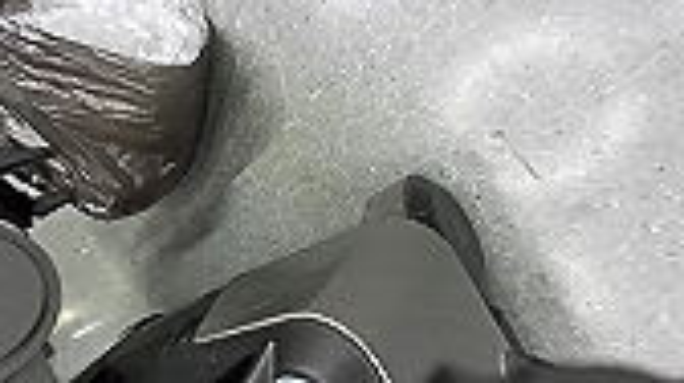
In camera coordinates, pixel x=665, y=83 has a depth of 31.1 cm.
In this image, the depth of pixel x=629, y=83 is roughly 32.2 cm.
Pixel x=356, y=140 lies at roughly 45.6 cm from the camera.
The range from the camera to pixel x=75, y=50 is 39.3 cm.
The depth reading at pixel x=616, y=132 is 33.4 cm.
